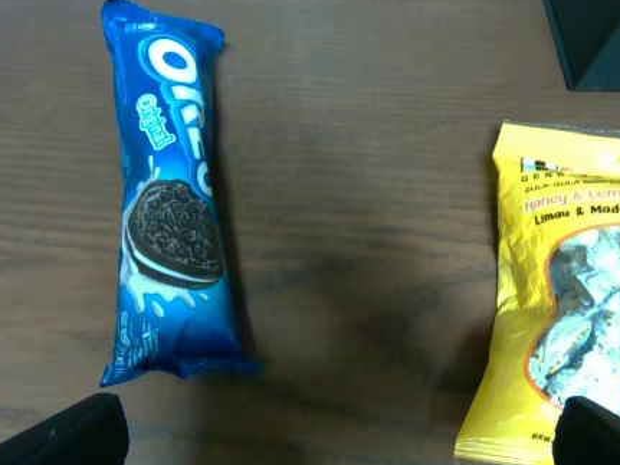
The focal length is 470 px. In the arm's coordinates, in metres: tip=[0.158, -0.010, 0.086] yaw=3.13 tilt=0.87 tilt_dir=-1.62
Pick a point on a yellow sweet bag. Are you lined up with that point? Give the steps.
Yellow sweet bag: pixel (614, 282)
Spot straight below the gripper: (322, 438)
Offset right in the image ~ 0.108 m
Offset up in the image ~ 0.054 m
Image right, in the arm's axes = (cos(yaw), sin(yaw)) = (cos(3.13), sin(3.13)) = (-1.000, 0.012)
Image up, in the arm's axes = (-sin(yaw), cos(yaw)) = (-0.012, -1.000)
Move = offset right * image right + offset up * image up = 0.108 * (-1.000, 0.012) + 0.054 * (-0.012, -1.000) = (-0.109, -0.053) m
Target = tip + move = (0.158, -0.010) + (-0.109, -0.053) = (0.049, -0.063) m
Distance to move = sqrt((-0.109)**2 + (-0.053)**2) = 0.121 m
Lined up (within 0.02 m)? 0.121 >= 0.02, so no
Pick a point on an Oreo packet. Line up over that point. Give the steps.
Oreo packet: pixel (169, 196)
Spot straight below the gripper: (322, 438)
Offset right in the image ~ -0.062 m
Offset up in the image ~ 0.084 m
Image right, in the arm's axes = (cos(yaw), sin(yaw)) = (cos(3.13), sin(3.13)) = (-1.000, 0.012)
Image up, in the arm's axes = (-sin(yaw), cos(yaw)) = (-0.012, -1.000)
Move = offset right * image right + offset up * image up = -0.062 * (-1.000, 0.012) + 0.084 * (-0.012, -1.000) = (0.061, -0.085) m
Target = tip + move = (0.158, -0.010) + (0.061, -0.085) = (0.219, -0.095) m
Distance to move = sqrt(0.061**2 + (-0.085)**2) = 0.105 m
Lined up to begin with (within 0.02 m)? 0.105 >= 0.02, so no
